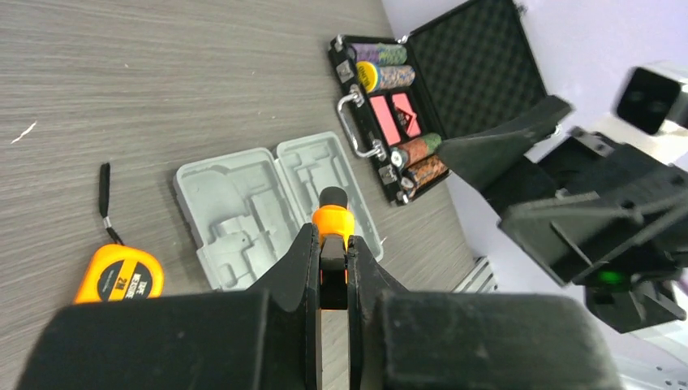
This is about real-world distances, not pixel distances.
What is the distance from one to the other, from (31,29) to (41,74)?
41mm

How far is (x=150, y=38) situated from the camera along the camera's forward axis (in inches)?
14.75

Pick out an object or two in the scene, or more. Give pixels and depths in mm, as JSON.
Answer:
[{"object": "pliers", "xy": [333, 218], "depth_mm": 185}]

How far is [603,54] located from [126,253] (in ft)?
2.533

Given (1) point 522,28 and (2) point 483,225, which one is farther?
(2) point 483,225

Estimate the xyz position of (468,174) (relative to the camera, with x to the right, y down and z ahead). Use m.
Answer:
(0.103, -0.018, 0.290)

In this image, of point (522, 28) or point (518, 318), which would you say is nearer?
point (518, 318)

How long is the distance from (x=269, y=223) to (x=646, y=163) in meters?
0.340

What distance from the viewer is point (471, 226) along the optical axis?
822mm

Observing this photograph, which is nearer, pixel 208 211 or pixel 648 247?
pixel 648 247

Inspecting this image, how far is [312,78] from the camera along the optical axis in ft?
1.792

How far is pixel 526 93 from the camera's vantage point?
26.06 inches

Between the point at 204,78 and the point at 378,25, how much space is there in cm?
46.2

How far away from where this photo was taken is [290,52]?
52.7 centimetres

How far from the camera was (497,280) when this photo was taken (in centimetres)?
82.5

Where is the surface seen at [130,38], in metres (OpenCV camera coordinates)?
(-0.221, -0.162, 0.359)

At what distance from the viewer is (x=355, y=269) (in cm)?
9.8

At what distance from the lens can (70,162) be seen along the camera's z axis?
0.296m
